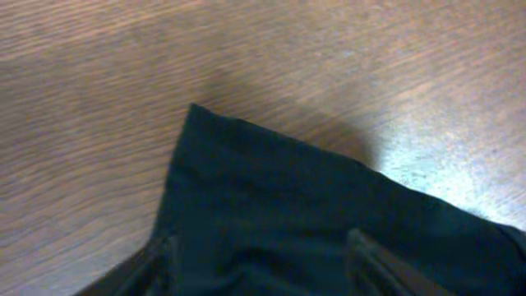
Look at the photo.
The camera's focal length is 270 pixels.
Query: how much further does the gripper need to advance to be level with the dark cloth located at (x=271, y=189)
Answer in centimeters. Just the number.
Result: 6.4
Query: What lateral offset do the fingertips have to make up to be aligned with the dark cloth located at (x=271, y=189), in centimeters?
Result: right 0.6
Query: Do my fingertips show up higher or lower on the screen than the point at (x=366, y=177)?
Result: lower
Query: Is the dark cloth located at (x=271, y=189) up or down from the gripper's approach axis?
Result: down
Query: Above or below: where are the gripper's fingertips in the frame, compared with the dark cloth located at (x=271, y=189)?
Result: below
